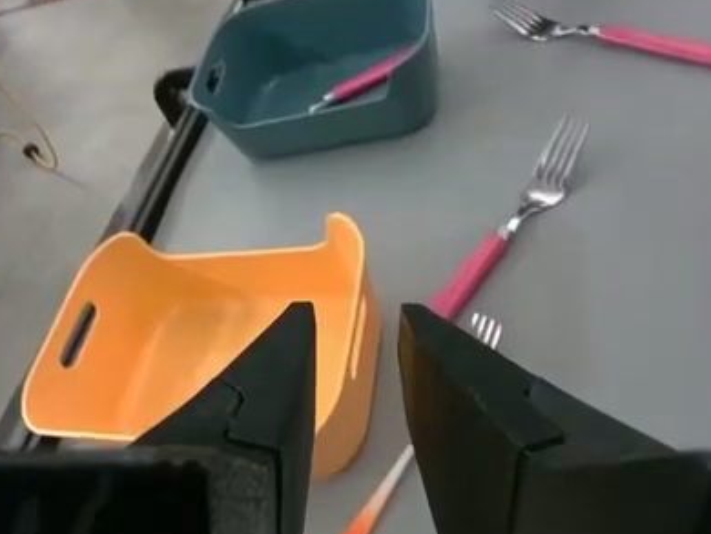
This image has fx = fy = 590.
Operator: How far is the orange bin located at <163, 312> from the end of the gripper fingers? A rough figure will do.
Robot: about 14 in
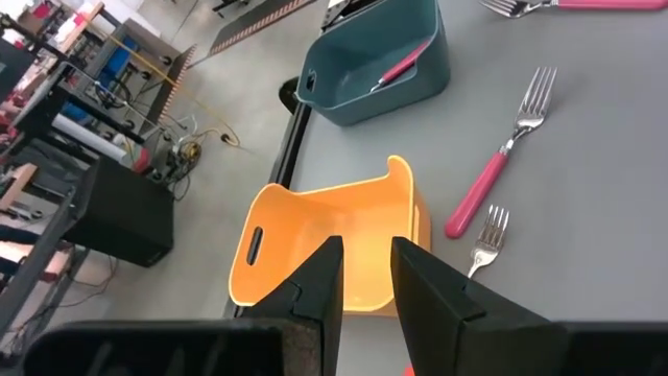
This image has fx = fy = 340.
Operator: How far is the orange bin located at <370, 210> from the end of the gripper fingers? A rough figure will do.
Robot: about 11 in
